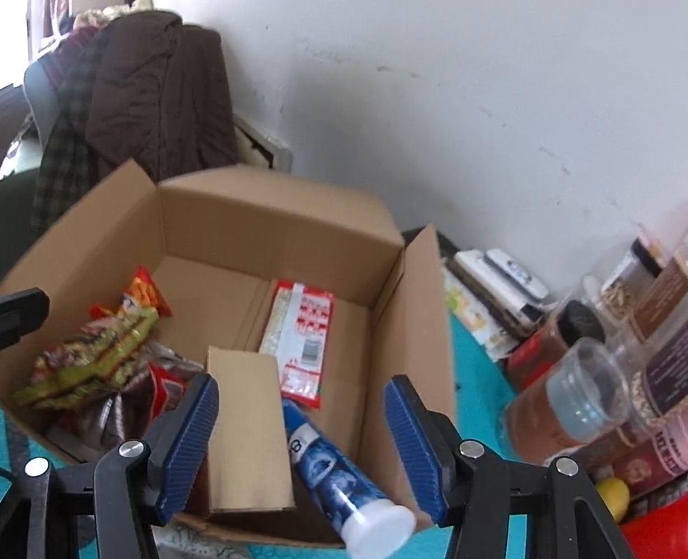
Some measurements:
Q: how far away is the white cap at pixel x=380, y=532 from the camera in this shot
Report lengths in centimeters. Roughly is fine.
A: 11cm.
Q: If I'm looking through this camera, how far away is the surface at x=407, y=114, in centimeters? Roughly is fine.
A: 50cm.
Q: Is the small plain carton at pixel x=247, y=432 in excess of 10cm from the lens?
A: Yes.
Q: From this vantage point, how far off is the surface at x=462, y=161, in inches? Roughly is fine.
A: 18in.
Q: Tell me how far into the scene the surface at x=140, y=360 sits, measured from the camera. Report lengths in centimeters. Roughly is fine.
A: 19cm.
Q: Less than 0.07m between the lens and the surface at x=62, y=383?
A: No.
